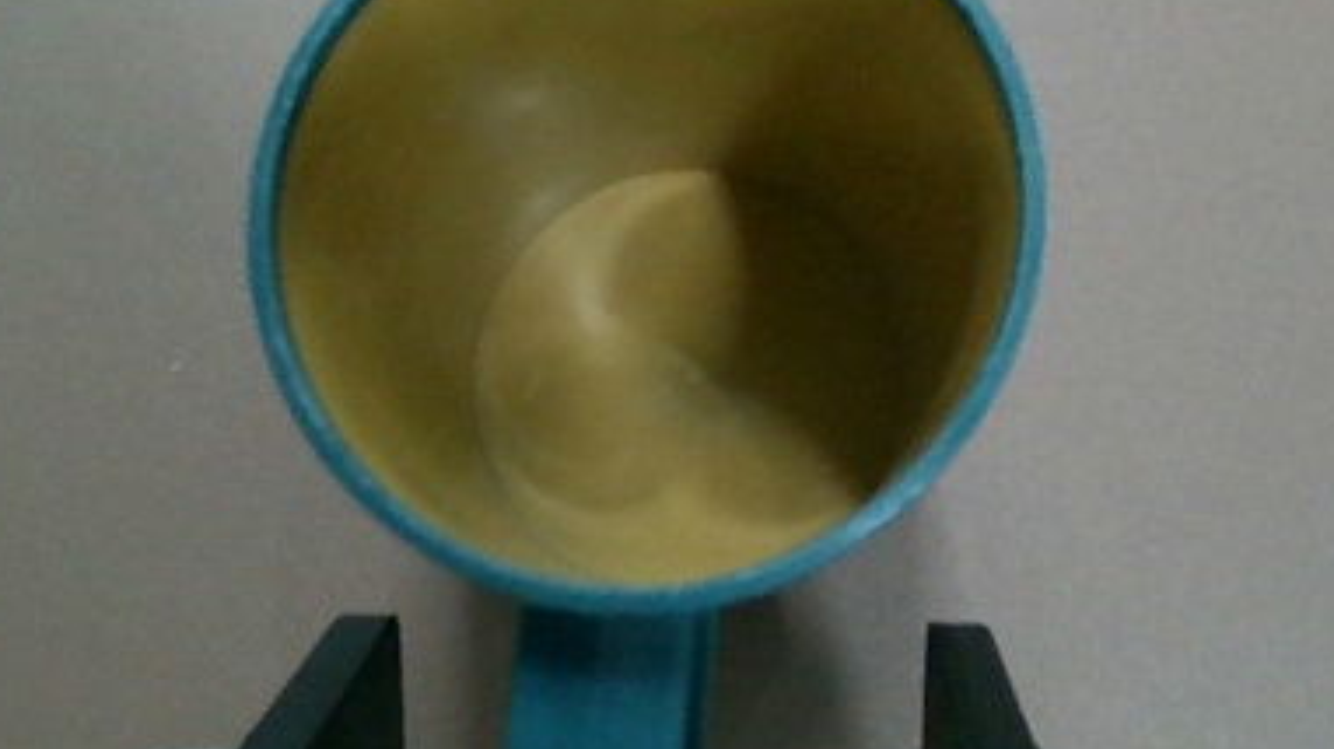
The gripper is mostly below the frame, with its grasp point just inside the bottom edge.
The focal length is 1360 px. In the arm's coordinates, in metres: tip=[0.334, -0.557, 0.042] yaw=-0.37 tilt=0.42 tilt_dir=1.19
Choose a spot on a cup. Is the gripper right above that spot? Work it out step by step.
Cup: pixel (649, 222)
Spot straight below the gripper: (661, 730)
Gap right in the image ≈ -0.005 m
Gap up in the image ≈ 0.081 m
Image right, in the arm's axes = (cos(yaw), sin(yaw)) = (cos(-0.37), sin(-0.37)) = (0.932, -0.362)
Image up, in the arm's axes = (-sin(yaw), cos(yaw)) = (0.362, 0.932)
Move = gap right · image right + gap up · image up = -0.005 · (0.932, -0.362) + 0.081 · (0.362, 0.932) = (0.025, 0.077) m
New position = tip + move = (0.334, -0.557) + (0.025, 0.077) = (0.359, -0.480) m
Length of the move = √(0.025² + 0.077²) = 0.081 m
Lined up (within 0.02 m)? 0.081 ≥ 0.02, so no
